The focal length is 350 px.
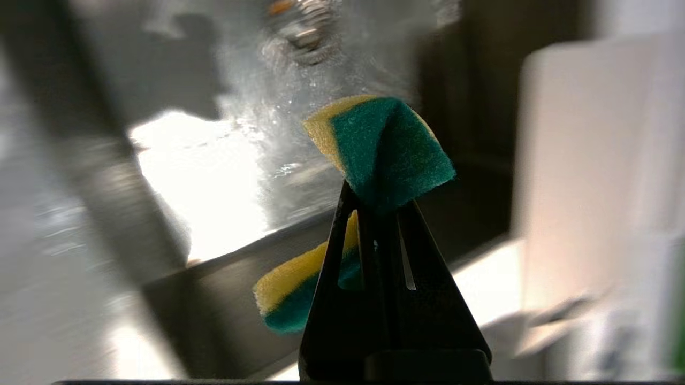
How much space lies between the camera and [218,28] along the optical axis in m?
0.405

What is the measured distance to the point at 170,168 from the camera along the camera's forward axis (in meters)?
0.414

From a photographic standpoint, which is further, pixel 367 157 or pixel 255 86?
pixel 255 86

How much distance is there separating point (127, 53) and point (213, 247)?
241 mm

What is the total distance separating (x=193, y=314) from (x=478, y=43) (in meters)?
0.513

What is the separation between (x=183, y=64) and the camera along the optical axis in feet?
1.299

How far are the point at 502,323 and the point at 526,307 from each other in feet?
0.160

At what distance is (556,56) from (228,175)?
40.7cm

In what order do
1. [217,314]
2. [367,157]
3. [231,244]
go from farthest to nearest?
[231,244]
[217,314]
[367,157]

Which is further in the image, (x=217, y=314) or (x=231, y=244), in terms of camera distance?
(x=231, y=244)

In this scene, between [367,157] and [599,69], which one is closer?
[367,157]

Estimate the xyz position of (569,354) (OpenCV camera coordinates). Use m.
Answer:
(0.393, 0.273, 0.609)

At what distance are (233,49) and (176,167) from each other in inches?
6.14

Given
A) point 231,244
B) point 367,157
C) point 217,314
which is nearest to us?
point 367,157

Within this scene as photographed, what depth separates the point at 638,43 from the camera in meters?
0.445

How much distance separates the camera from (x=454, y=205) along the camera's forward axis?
1.610 ft

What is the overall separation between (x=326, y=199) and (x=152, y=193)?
22.4 centimetres

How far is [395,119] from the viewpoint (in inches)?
4.10

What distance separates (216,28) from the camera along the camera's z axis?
40.4cm

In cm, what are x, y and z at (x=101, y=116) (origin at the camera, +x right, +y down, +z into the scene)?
(-24.3, -8.2, 35.0)

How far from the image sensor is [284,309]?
0.118 metres

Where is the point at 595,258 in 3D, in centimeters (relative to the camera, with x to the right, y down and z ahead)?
(39.6, 9.5, 54.9)

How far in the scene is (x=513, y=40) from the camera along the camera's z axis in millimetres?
463
